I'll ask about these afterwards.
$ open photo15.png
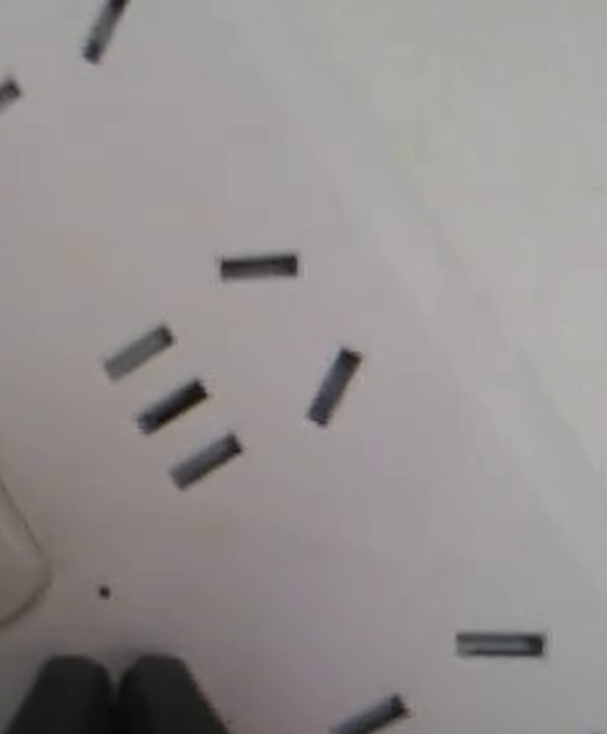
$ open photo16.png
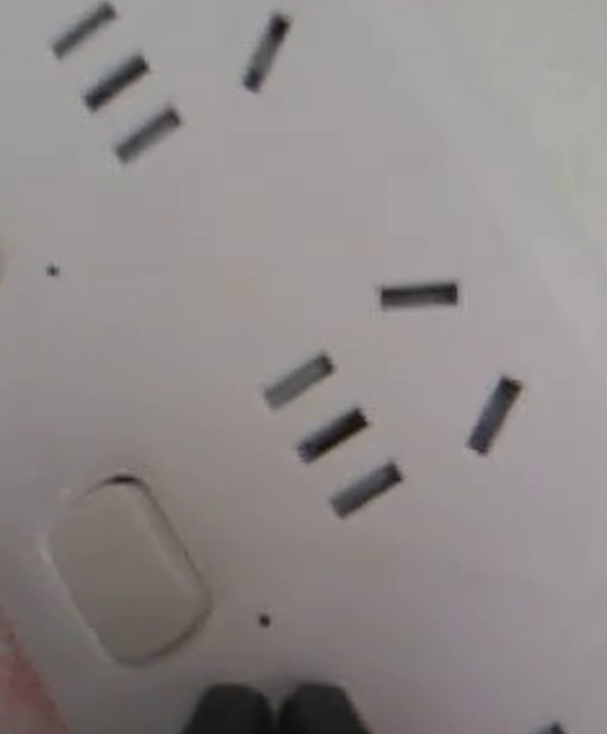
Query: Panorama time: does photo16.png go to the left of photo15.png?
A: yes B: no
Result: A
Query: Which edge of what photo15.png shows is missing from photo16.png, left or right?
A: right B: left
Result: A
